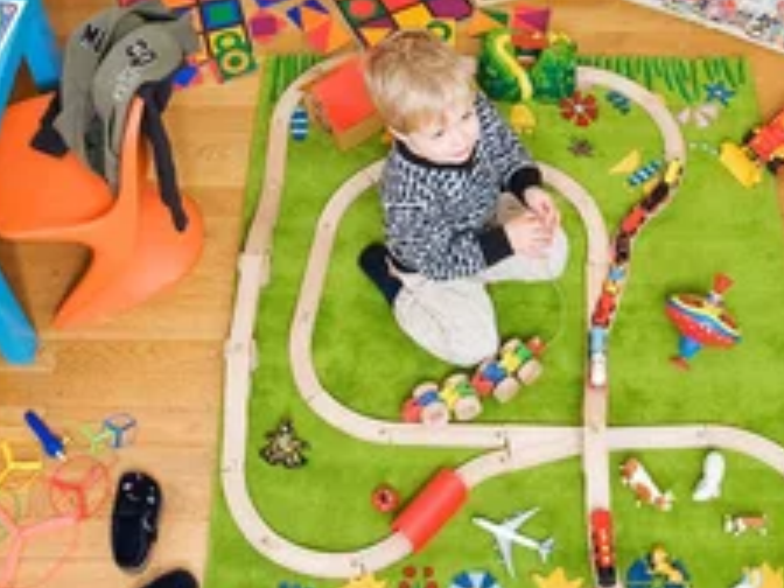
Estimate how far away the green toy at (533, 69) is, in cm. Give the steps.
Endpoints: (477, 66), (577, 66)
Real span ≈ 25.9 cm
Apparent span = 577 − 477 = 100 px
Focal length ≈ 1330 px
Distance from the camera = focal length × real span / apparent span = 1330 × 25.9 / 100 = 344.5 cm
